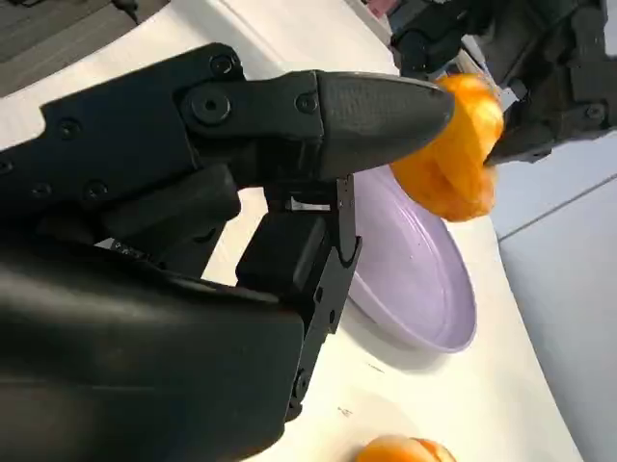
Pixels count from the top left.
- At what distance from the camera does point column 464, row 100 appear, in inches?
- About 8.5 in.
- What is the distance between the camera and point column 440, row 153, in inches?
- Looks like 8.8 in.
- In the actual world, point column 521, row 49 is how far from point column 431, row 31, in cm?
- Roughly 5.8 cm.
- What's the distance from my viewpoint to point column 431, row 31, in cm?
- The camera is 24.8 cm from point column 431, row 31.
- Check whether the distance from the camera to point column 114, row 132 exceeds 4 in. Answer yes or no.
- no
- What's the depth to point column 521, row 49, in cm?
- 22.1 cm or so.
